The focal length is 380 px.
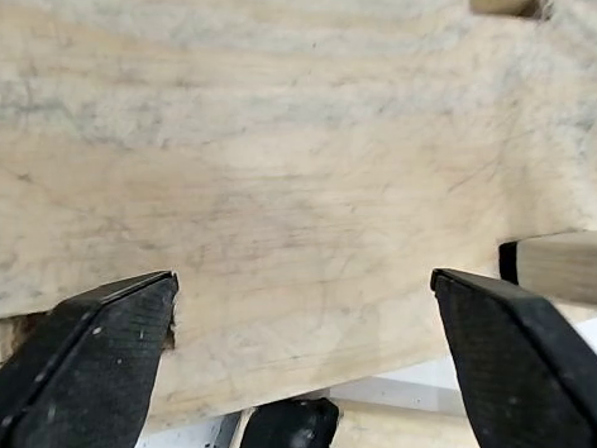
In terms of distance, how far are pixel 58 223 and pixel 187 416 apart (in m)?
0.062

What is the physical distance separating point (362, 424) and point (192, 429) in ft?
0.180

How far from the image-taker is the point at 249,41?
12.2cm

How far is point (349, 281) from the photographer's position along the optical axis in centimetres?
11.8

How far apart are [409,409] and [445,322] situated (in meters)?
0.055

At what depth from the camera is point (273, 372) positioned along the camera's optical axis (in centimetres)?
10.9

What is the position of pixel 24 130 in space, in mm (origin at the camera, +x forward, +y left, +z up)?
(103, 70, 24)

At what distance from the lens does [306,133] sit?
0.122 m

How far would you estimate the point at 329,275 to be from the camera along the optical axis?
0.117 metres

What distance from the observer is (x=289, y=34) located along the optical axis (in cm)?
12.6

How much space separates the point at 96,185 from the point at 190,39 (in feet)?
0.165

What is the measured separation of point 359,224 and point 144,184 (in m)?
0.064

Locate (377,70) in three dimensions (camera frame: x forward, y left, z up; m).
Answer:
(0.130, -0.026, 0.050)

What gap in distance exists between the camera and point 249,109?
119mm

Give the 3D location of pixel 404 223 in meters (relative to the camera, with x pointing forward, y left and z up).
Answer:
(0.125, -0.034, 0.000)

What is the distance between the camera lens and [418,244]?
0.124 m

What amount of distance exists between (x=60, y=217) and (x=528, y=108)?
0.501 feet

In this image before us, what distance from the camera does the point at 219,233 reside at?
4.39 inches
